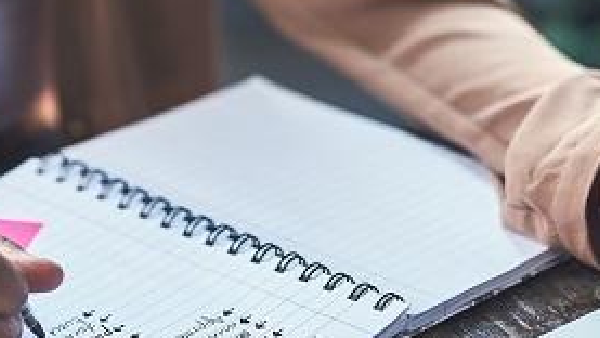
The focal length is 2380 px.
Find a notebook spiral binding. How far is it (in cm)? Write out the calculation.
Pixel: (209, 228)
Endpoints: (40, 159), (395, 302)
Size in pixels = √((395 - 40)² + (302 - 159)²) = 383 px
True size ≈ 16.3 cm
Depth = focal length · true size / size in pixels = 2380 · 16.3 / 383 = 101.3 cm
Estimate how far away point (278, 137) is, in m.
1.085
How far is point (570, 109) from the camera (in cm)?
102.7
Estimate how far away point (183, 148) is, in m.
1.071
